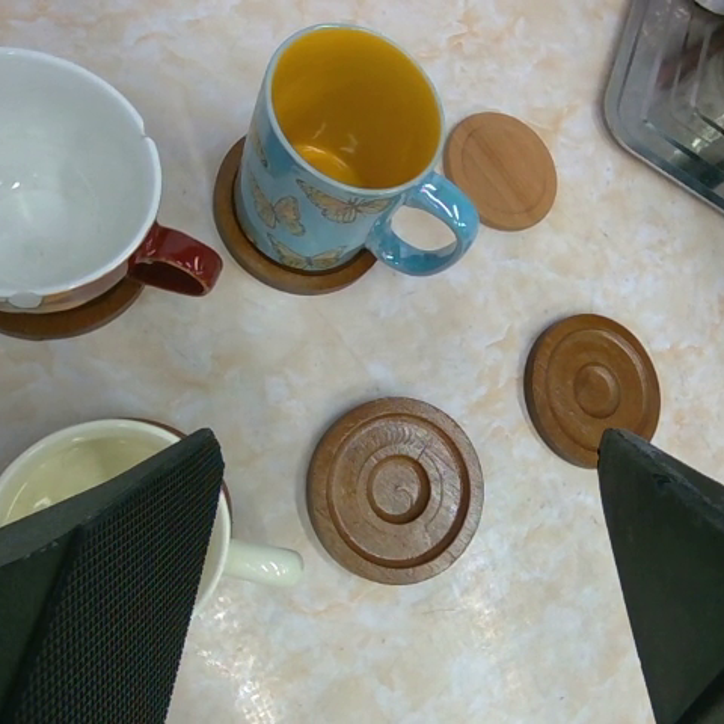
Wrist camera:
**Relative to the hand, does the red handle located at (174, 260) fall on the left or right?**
My answer: left.

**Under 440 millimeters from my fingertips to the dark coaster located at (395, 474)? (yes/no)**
Yes

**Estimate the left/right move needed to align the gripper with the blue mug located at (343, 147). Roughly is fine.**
I'd say 4 centimeters to the left.

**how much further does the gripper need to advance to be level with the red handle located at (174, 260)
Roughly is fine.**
14 centimeters along the approach axis.

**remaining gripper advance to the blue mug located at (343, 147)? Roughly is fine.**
The blue mug located at (343, 147): 27 centimeters.

